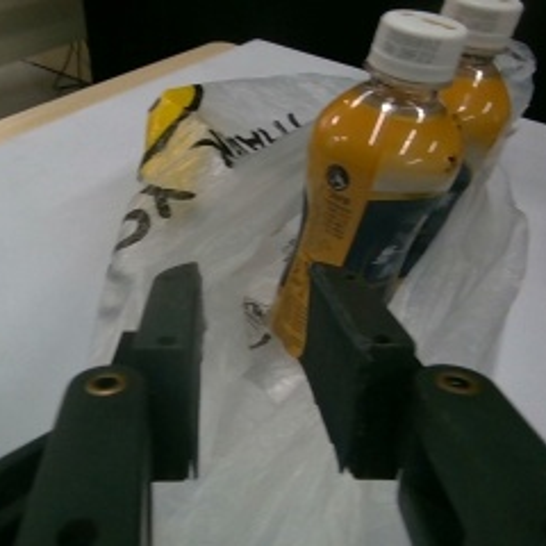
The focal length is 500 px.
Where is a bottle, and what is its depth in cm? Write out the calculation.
Position in the image: (385, 137)
Opposite edges: (307, 172), (438, 201)
Size in the image = √((438 − 307)² + (201 − 172)²) = 134 px
Actual size ≈ 5.3 cm
Depth = focal length × actual size ÷ size in the image = 500 × 5.3 ÷ 134 = 19.8 cm
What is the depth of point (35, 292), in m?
0.293
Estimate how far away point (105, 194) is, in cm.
37.0
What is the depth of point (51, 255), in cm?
31.6
